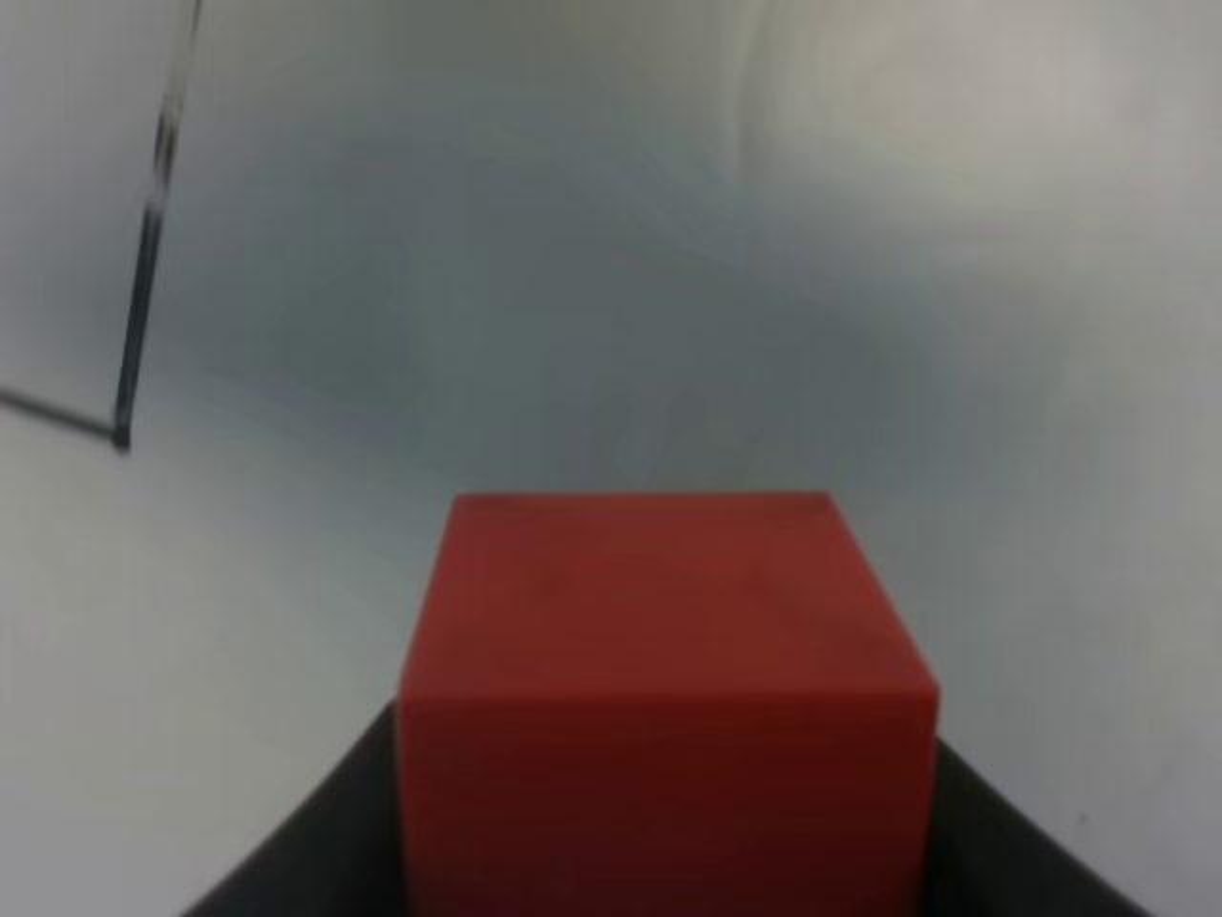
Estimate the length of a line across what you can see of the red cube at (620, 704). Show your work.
Physical size ≈ 4.3 cm
Opposite edges: (398, 704), (938, 704)
Size in pixels = 938 - 398 = 540 px
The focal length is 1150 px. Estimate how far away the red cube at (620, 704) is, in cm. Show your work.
Distance = focal length * physical size / size in pixels = 1150 * 4.3 / 540 = 9.2 cm
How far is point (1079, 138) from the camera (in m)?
0.156
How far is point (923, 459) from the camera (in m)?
0.177
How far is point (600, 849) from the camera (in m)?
0.088
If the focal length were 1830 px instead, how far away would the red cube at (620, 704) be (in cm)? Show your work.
Distance = focal length * physical size / size in pixels = 1830 * 4.3 / 540 = 14.6 cm
